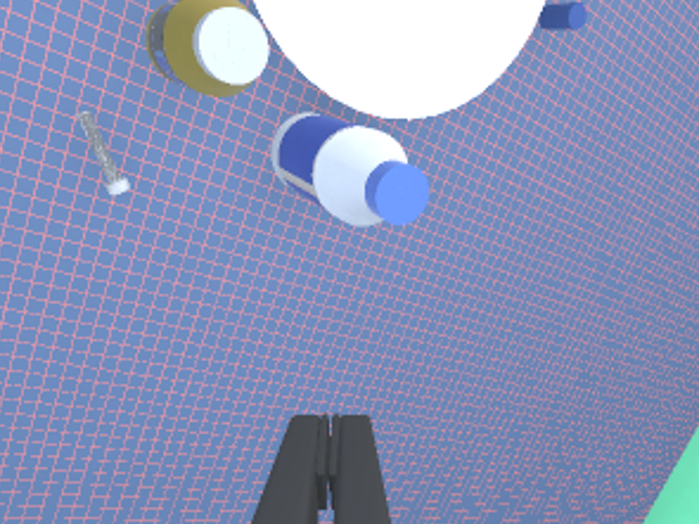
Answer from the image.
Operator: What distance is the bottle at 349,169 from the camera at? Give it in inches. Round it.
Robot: The bottle at 349,169 lies at roughly 12 inches from the camera.
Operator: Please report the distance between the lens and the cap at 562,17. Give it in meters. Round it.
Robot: The cap at 562,17 lies at roughly 0.43 meters from the camera.
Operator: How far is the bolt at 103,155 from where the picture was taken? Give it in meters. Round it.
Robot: Looking through the camera, the bolt at 103,155 is about 0.36 meters away.
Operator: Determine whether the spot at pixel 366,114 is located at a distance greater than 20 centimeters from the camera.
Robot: yes
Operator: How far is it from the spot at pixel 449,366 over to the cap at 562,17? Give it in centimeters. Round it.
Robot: distance from the spot at pixel 449,366 to the cap at 562,17 is roughly 29 centimeters
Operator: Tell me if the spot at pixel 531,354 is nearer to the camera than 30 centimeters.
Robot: no
